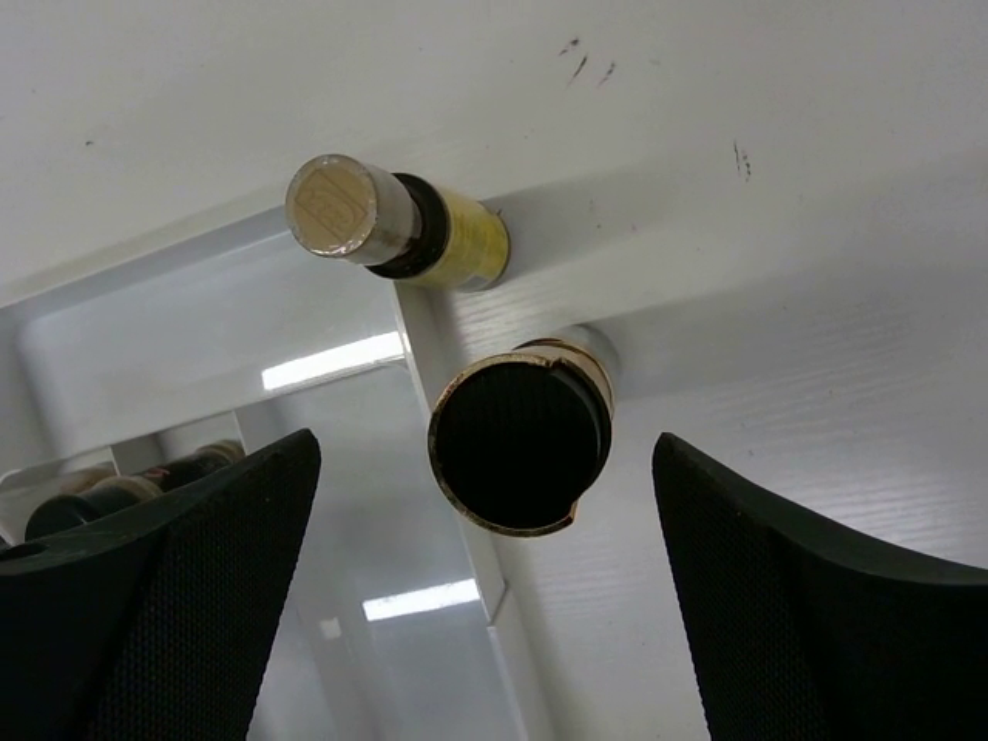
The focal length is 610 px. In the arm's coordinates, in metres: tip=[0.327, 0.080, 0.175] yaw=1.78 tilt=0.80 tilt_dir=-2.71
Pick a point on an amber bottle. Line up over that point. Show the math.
Amber bottle: at (517, 439)
Where the gripper would land: (483, 443)
Gap right in the picture ≈ 0.010 m
Gap up in the picture ≈ 0.003 m
Picture right, in the arm's axes = (cos(yaw), sin(yaw)) = (cos(1.78), sin(1.78)) = (-0.208, 0.978)
Picture up, in the arm's axes = (-sin(yaw), cos(yaw)) = (-0.978, -0.208)
Move = gap right × picture right + gap up × picture up = 0.010 × (-0.208, 0.978) + 0.003 × (-0.978, -0.208) = (-0.005, 0.009) m
Target = tip + move = (0.327, 0.080) + (-0.005, 0.009) = (0.322, 0.089) m
Length of the move = √((-0.005)² + 0.009²) = 0.010 m
Already lined up (within 0.02 m)? 0.010 < 0.02, so yes
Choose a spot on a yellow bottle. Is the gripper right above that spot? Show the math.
Yellow bottle: at (450, 241)
Where the gripper would land: (483, 443)
Gap right in the picture ≈ -0.029 m
Gap up in the picture ≈ 0.056 m
Picture right, in the arm's axes = (cos(yaw), sin(yaw)) = (cos(1.78), sin(1.78)) = (-0.208, 0.978)
Picture up, in the arm's axes = (-sin(yaw), cos(yaw)) = (-0.978, -0.208)
Move = gap right × picture right + gap up × picture up = -0.029 × (-0.208, 0.978) + 0.056 × (-0.978, -0.208) = (-0.049, -0.040) m
Target = tip + move = (0.327, 0.080) + (-0.049, -0.040) = (0.278, 0.040) m
Length of the move = √((-0.049)² + (-0.040)²) = 0.063 m
Lined up (within 0.02 m)? 0.063 ≥ 0.02, so no
